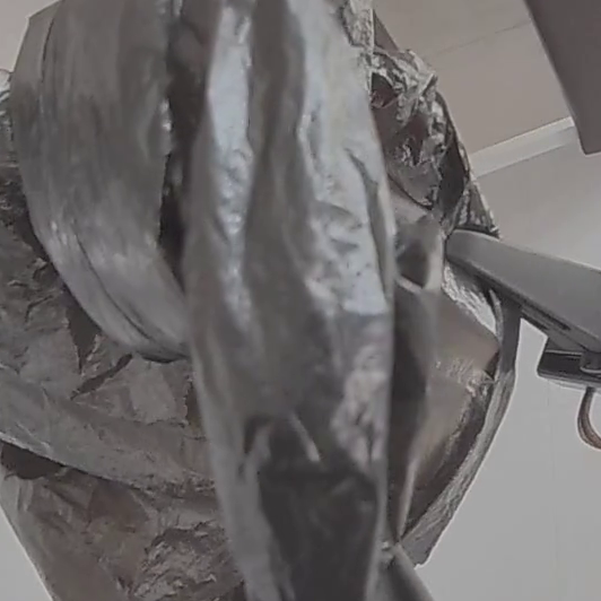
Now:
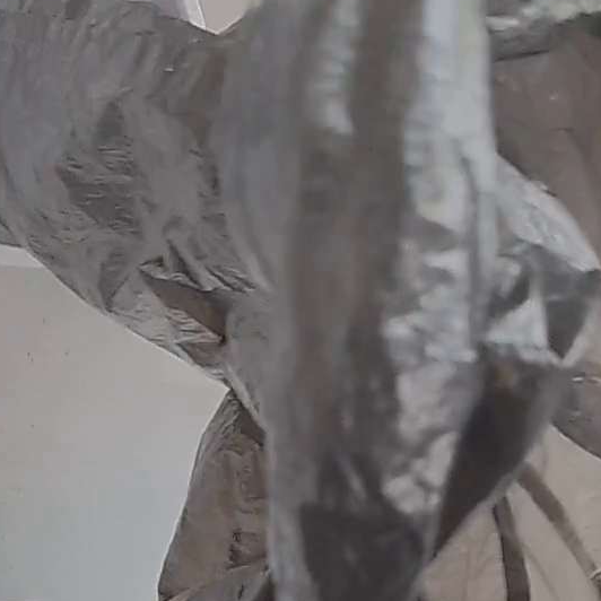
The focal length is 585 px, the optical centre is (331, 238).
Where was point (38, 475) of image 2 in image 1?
out of view
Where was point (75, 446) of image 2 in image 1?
out of view
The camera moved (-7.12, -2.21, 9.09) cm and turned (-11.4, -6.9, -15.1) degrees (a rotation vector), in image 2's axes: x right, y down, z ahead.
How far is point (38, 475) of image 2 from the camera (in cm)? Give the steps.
Same point in image 1: out of view, so can't triangulate
Depth by eye ≈ 58.7 cm
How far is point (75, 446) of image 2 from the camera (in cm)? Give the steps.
Same point in image 1: out of view, so can't triangulate
Depth by eye ≈ 62.3 cm
